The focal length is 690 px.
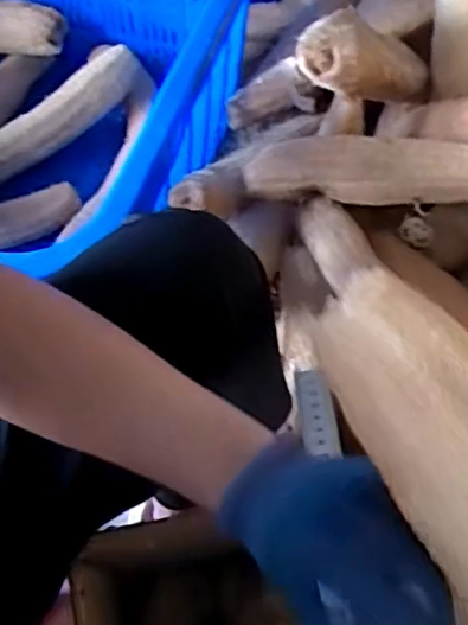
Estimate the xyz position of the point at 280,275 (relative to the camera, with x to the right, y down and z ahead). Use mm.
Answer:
(56, -46, 846)

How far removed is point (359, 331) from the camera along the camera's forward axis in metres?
0.29

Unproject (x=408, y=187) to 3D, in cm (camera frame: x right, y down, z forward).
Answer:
(18.6, -13.4, 73.7)

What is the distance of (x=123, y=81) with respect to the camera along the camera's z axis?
93.8cm

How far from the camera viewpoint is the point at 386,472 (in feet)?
0.97

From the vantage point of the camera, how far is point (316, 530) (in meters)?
0.32

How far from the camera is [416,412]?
278mm

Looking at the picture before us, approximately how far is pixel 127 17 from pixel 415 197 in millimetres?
525

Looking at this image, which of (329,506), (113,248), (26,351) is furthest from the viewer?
(113,248)

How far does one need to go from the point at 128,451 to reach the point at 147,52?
0.80m

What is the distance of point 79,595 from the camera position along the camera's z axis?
0.51 meters

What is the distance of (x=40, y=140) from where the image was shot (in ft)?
3.15

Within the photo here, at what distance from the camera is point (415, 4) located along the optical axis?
34.25 inches

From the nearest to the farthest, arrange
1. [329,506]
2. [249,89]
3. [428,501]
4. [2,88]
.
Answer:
1. [428,501]
2. [329,506]
3. [249,89]
4. [2,88]

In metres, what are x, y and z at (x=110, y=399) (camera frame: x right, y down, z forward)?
(-0.066, 0.046, 0.372)

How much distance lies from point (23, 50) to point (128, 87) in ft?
0.61

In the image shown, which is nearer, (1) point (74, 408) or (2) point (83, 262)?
(1) point (74, 408)

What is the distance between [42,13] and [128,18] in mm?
123

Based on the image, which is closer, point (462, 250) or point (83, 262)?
point (83, 262)

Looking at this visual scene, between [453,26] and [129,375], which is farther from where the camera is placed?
[453,26]

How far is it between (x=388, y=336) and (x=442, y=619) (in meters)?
0.13

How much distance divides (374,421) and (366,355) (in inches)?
1.10

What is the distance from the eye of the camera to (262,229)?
851mm
